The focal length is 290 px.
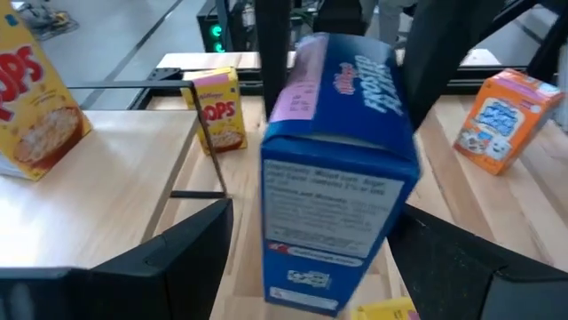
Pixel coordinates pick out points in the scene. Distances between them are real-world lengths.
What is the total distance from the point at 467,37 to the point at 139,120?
28.8cm

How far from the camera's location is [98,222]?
0.207 m

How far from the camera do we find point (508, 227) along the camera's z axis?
0.349m

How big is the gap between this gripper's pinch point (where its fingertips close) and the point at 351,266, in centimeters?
2.4

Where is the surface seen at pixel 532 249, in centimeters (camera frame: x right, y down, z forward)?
(28.5, 10.0, 32.8)

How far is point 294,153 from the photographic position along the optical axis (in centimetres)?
7.3

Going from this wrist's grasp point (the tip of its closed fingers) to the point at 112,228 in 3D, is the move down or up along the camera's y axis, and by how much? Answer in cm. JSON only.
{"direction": "down", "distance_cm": 2.8}

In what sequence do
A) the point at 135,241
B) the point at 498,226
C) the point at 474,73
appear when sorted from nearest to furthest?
the point at 135,241 → the point at 498,226 → the point at 474,73

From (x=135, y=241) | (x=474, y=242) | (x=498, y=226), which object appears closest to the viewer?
(x=474, y=242)

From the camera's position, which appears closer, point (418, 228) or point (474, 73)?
point (418, 228)

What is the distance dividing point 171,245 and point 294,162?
0.119 ft

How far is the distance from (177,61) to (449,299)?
28.88 inches

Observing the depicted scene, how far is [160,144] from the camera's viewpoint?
263 millimetres

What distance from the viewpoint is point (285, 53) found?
8.9 cm

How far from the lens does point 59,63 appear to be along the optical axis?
2.617m

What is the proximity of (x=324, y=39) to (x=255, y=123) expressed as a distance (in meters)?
0.411

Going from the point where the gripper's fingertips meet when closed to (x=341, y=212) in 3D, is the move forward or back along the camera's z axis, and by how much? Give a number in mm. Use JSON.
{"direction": "back", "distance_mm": 25}

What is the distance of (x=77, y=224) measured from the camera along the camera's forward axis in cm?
20.7

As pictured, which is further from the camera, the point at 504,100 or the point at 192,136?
the point at 504,100

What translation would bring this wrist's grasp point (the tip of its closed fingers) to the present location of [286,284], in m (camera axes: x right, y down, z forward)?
(-0.010, 0.034, 0.014)

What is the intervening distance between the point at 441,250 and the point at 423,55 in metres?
0.058

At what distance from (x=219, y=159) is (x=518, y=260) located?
1.386 ft

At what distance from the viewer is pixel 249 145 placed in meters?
0.474

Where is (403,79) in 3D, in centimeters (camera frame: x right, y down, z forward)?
(4.1, -2.9, 9.9)

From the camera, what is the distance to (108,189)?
228 mm

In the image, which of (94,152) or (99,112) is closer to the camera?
(94,152)

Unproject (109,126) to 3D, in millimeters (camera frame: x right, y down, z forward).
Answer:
(-176, -36, 284)
